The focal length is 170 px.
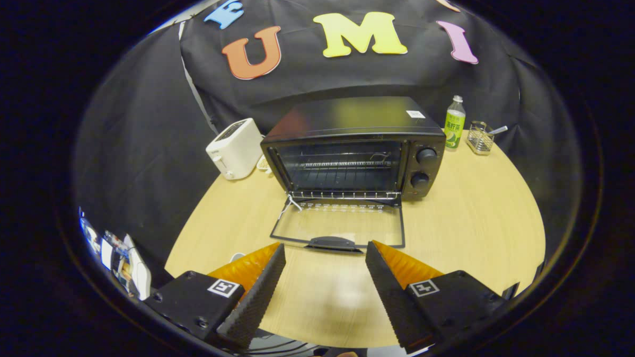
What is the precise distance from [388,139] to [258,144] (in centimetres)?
49.3

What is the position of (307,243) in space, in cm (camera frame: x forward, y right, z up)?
(30.6, -2.0, -14.4)

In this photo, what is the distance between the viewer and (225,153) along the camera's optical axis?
0.47m

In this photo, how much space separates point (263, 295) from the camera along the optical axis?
0.08 metres

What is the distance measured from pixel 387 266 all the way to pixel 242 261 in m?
0.10

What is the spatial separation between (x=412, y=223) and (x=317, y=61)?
28.49 inches

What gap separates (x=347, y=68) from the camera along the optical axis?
0.54 metres

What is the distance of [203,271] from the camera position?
11.32 inches

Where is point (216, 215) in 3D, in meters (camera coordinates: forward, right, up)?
(0.447, -0.313, -0.131)

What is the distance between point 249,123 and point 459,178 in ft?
2.31

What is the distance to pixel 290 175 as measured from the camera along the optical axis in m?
0.40

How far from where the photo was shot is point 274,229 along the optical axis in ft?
1.22

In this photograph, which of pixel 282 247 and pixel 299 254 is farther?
pixel 299 254

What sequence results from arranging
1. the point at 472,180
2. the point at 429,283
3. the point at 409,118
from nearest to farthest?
the point at 429,283 < the point at 409,118 < the point at 472,180

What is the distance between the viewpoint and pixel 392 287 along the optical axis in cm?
7.0

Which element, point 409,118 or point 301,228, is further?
point 301,228

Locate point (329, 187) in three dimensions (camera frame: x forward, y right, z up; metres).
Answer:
(0.388, 0.027, -0.023)

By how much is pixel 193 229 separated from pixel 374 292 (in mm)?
534

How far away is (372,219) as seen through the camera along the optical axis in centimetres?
33.7

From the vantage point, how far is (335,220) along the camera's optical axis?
358 millimetres

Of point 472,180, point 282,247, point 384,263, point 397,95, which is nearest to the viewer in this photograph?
point 384,263

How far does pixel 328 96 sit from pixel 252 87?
0.36 m

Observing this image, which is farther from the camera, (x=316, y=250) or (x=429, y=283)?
(x=316, y=250)
